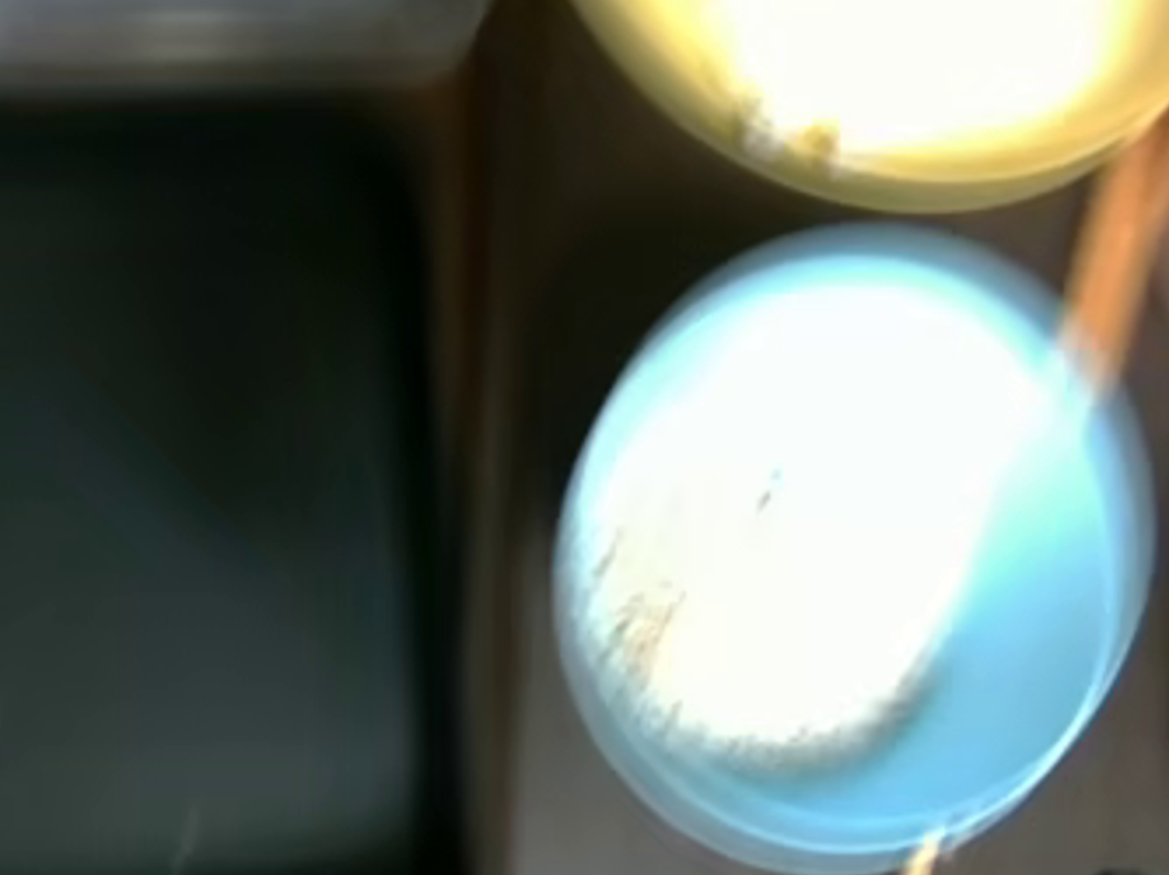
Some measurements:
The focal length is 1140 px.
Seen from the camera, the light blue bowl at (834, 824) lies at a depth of 24.9 cm.
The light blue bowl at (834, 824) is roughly 12.2 cm across.
